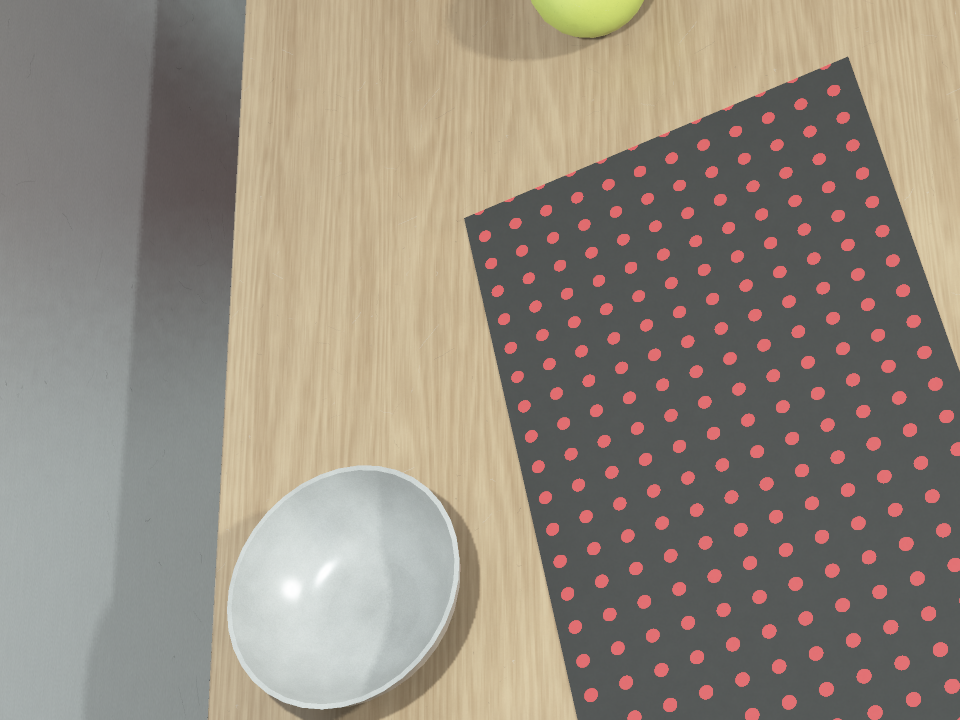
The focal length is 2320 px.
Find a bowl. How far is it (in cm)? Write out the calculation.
Position in the image: (344, 588)
Opposite edges: (343, 468), (343, 706)
Span in pixels = 706 − 468 = 238 px
Physical span ≈ 14.2 cm
Distance from the camera = focal length × physical span / span in pixels = 2320 × 14.2 / 238 = 138.4 cm
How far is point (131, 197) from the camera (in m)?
1.694
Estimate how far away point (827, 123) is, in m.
1.384
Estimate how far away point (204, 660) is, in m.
1.660
